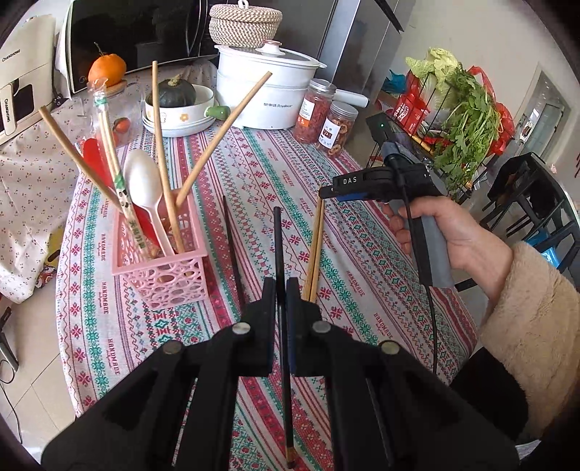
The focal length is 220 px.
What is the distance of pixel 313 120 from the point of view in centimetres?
42.9

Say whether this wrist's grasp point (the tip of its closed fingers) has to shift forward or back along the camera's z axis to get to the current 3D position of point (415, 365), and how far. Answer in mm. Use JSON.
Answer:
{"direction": "back", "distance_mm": 78}

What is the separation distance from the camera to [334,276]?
279 mm

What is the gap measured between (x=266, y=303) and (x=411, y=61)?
529 mm

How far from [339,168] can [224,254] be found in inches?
12.06

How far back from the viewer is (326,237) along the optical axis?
1.038 feet

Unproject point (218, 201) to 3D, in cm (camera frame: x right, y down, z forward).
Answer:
(-9.1, -3.8, 31.6)

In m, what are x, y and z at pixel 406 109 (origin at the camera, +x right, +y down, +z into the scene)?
(0.313, -0.296, 0.432)

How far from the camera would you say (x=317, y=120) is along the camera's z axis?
0.430 meters

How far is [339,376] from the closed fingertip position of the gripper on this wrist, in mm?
80

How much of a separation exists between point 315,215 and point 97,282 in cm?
32.3

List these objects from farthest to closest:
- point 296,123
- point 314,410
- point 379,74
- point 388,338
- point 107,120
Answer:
point 379,74
point 296,123
point 388,338
point 314,410
point 107,120

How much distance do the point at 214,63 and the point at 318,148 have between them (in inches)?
19.43

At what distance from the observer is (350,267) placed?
29.3cm

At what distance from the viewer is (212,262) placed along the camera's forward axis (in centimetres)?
25.6

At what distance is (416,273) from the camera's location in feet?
0.995

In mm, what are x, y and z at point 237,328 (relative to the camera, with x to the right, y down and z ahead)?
(-16, 37, 76)

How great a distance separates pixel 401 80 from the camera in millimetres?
1863

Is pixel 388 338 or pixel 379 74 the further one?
pixel 379 74

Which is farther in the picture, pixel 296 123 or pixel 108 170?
pixel 296 123

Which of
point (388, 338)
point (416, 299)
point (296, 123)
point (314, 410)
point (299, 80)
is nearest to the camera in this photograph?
point (314, 410)

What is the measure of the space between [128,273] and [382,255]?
0.330 m

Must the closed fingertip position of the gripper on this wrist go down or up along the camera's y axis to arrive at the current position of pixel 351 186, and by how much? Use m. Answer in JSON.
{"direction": "up", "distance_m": 0.083}

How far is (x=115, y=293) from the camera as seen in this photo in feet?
0.646

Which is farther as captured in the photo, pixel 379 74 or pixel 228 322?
pixel 379 74

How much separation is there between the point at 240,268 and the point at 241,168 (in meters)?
0.192

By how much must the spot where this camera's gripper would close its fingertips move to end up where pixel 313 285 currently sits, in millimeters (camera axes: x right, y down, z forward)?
(41, 35, 132)
